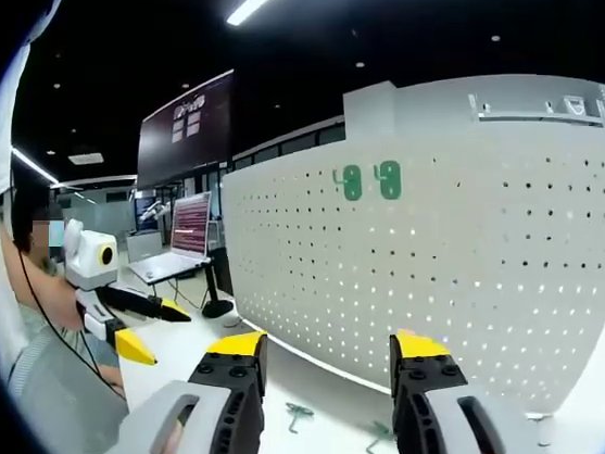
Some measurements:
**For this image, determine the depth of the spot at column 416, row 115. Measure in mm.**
2334 mm

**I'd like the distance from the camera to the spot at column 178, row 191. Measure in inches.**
153.0 in

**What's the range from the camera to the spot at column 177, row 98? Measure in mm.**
732 mm

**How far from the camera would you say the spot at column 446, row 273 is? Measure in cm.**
20.7 cm

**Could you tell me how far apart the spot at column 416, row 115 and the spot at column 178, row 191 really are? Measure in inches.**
161.6 in

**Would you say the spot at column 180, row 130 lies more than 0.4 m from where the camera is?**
yes

